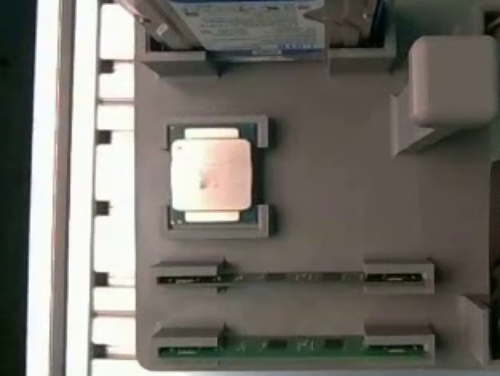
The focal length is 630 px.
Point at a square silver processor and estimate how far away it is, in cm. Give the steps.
Pixel: (211, 160)
Opposite edges: (211, 128), (211, 221)
Apparent size = 221 - 128 = 93 px
Real size ≈ 4.9 cm
Depth = focal length * real size / apparent size = 630 * 4.9 / 93 = 33.2 cm
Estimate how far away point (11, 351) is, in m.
1.187
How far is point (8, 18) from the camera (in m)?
1.225
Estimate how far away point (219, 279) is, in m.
0.327
